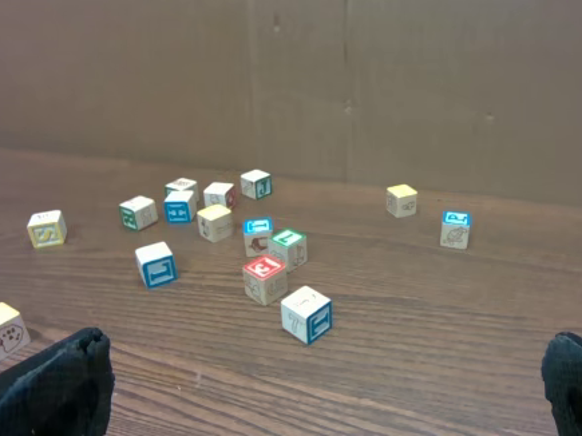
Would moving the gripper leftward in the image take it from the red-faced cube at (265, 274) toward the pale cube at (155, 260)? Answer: yes
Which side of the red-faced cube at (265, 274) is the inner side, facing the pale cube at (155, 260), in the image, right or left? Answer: left
